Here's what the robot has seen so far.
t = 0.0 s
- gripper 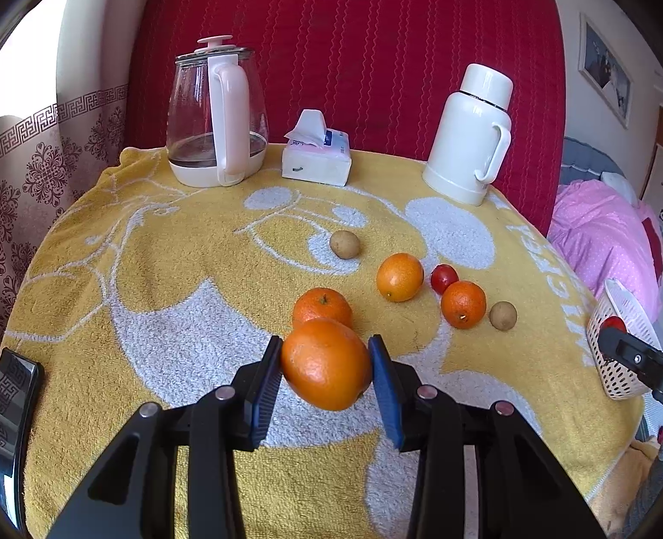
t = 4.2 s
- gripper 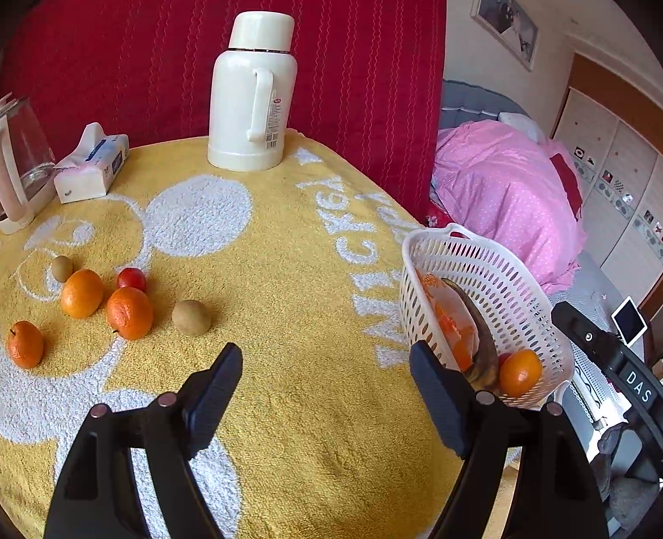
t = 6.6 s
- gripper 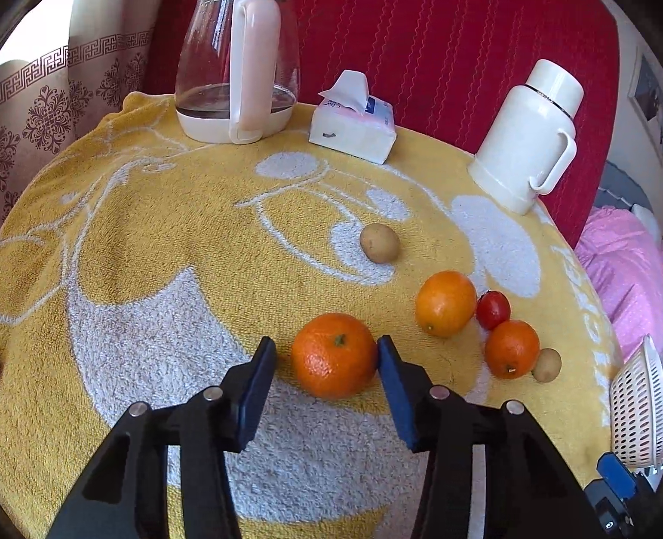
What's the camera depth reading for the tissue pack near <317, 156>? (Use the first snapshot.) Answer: 33.2 centimeters
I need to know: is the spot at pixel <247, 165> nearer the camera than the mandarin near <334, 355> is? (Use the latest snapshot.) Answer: no
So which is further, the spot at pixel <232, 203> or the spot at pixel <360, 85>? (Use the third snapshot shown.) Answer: the spot at pixel <360, 85>
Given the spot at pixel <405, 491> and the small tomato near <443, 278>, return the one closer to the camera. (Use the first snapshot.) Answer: the spot at pixel <405, 491>
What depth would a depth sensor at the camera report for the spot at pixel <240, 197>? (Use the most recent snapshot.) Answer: 18.7 centimeters
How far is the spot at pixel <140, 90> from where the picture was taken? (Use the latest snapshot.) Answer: 50.4 centimeters
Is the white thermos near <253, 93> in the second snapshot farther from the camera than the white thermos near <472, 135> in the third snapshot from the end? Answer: no
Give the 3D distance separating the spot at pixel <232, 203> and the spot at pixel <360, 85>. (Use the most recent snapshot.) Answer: 24.8 centimeters
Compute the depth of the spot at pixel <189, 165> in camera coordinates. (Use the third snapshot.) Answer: 20.4 centimeters
